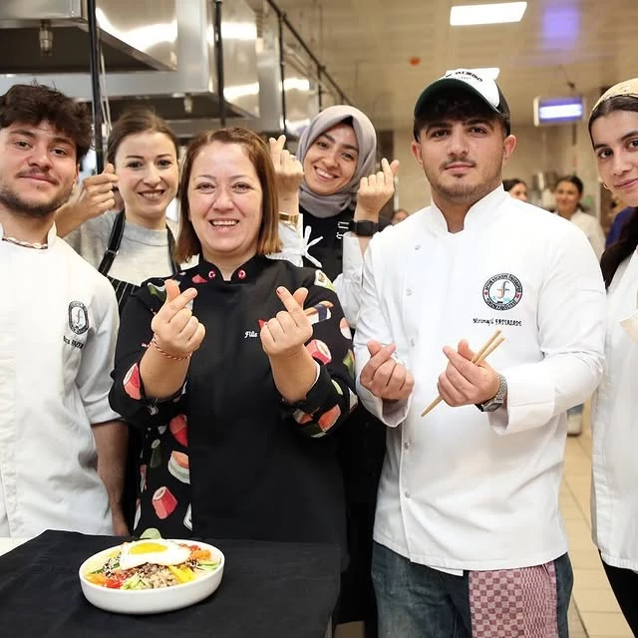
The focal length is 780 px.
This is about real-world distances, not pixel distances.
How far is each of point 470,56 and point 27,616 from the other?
8.21m

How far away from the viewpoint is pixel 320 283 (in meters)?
1.70

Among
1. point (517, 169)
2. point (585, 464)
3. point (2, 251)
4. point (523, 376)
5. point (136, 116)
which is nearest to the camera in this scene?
point (523, 376)

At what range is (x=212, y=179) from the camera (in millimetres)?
1645

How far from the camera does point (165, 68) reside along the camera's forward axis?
9.95ft

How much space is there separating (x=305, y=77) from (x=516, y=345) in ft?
18.0

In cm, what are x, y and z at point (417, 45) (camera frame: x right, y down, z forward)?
(96, -267, 762)

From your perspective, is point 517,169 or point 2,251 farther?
point 517,169

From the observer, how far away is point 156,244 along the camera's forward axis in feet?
7.97

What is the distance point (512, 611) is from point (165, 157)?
5.61ft

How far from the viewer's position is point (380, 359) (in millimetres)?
1519

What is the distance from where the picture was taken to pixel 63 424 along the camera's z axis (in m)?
1.75

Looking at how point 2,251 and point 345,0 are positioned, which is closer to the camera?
point 2,251

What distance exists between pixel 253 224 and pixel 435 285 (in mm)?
405

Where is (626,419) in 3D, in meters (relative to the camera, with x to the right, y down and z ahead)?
(0.65, 0.21, 1.64)

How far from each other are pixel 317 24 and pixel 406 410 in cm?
570

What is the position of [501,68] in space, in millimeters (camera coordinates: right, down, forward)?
(2184, -2993, 9328)

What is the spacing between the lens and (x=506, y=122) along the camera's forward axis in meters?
1.70

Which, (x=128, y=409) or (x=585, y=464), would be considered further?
(x=585, y=464)

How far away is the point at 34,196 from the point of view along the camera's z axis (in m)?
1.79

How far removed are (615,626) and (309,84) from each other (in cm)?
529

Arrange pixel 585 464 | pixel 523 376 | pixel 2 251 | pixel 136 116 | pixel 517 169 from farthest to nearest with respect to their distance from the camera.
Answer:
pixel 517 169 → pixel 585 464 → pixel 136 116 → pixel 2 251 → pixel 523 376

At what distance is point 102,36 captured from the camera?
2461 millimetres
